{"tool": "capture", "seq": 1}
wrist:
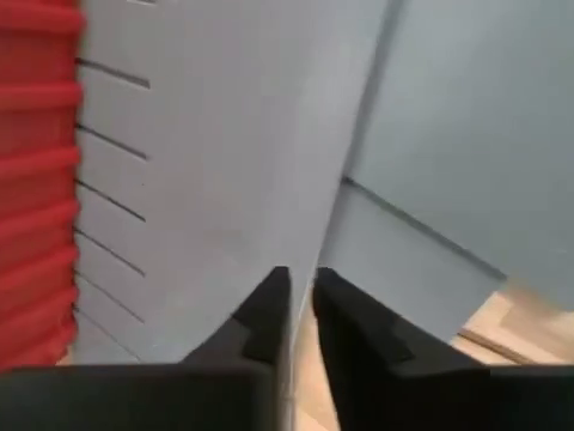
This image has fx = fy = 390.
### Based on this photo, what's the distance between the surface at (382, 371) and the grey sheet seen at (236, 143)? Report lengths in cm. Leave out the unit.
10.4

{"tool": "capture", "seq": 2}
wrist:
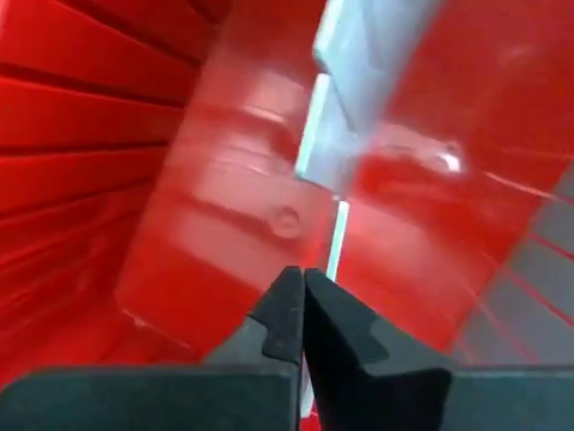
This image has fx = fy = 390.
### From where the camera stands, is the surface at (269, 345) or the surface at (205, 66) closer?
surface at (269, 345)

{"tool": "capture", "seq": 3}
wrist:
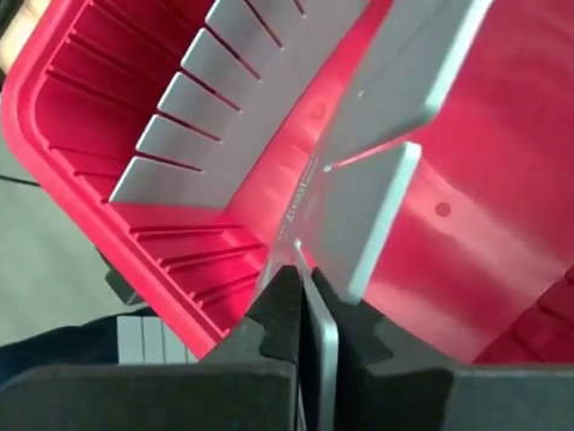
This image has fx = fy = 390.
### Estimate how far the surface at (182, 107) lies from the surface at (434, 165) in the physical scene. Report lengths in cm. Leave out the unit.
23.7

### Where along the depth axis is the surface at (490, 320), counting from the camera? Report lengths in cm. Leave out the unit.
35.1

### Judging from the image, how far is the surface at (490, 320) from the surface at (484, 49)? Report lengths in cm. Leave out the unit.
24.5

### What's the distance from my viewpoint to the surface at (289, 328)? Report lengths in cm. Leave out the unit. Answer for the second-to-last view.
7.0

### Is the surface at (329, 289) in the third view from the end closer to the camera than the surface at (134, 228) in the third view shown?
yep

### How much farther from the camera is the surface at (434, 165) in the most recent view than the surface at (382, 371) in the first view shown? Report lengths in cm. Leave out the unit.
30.8

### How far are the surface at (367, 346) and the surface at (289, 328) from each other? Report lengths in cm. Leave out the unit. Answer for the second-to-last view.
1.4

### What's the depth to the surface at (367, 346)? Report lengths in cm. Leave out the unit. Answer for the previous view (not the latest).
6.5

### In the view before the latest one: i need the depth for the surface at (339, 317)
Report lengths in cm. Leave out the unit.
7.6

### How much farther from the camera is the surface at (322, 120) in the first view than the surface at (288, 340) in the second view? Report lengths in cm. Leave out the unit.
6.3

